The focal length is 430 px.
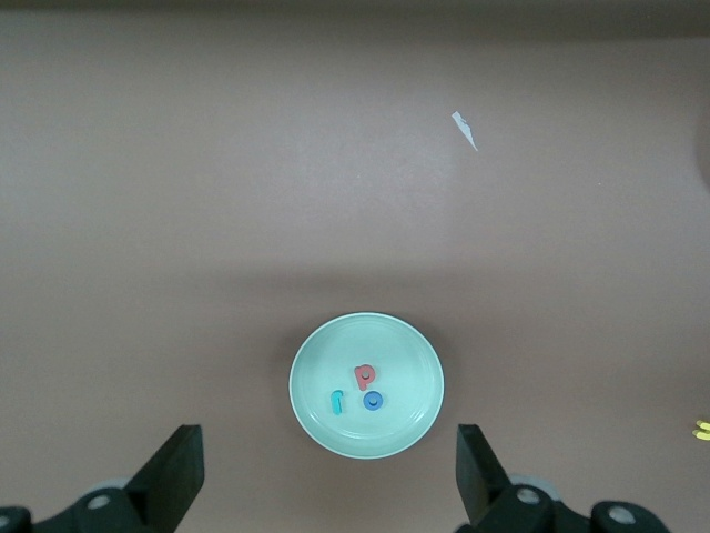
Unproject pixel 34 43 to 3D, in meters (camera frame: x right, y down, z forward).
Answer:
(-0.390, -0.274, 0.516)

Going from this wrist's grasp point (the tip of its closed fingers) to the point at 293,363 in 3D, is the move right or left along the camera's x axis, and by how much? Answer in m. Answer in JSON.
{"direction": "left", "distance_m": 0.071}

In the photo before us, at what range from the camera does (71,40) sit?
51.5 cm

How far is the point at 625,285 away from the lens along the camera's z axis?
1.817 feet

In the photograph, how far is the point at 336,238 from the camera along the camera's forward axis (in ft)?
1.79

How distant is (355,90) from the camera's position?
0.52 m

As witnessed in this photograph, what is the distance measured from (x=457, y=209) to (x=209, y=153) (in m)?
0.32

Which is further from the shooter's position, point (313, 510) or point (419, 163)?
point (313, 510)

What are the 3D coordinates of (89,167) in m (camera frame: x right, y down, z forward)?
(-0.338, -0.131, 0.536)

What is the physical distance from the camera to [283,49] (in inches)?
20.29

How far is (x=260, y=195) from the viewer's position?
54.0 centimetres

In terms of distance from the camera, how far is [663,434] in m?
0.58

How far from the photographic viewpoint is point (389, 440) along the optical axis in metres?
0.57

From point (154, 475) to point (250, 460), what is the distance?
0.52 metres

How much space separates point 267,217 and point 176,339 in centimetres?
20.3

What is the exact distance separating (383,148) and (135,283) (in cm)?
36.3

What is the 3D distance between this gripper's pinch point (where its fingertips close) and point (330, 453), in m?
0.46

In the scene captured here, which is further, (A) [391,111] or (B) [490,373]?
(B) [490,373]

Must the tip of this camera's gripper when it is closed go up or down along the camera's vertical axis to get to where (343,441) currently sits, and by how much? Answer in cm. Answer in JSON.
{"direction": "down", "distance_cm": 16.3}

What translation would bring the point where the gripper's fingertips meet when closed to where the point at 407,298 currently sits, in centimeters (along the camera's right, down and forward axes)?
(7.4, -2.8, 39.3)

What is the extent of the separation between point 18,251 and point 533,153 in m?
0.67

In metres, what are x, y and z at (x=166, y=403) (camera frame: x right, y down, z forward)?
(-0.259, 0.179, 0.579)

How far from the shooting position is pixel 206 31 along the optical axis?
1.682 ft

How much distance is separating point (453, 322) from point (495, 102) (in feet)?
0.92

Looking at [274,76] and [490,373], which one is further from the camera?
[490,373]
